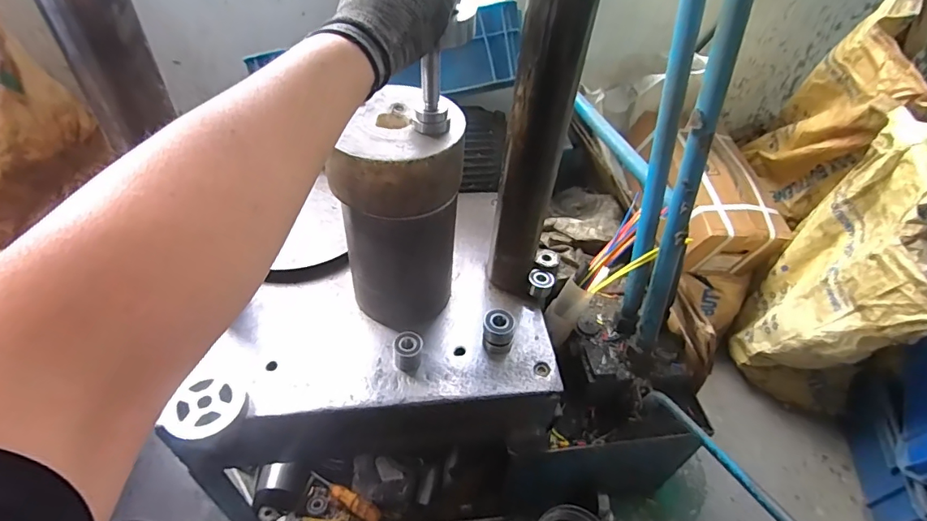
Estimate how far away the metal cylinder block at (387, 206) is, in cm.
55.5
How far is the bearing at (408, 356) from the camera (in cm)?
57.0
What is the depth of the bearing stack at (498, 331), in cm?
60.3
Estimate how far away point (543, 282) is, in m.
0.653
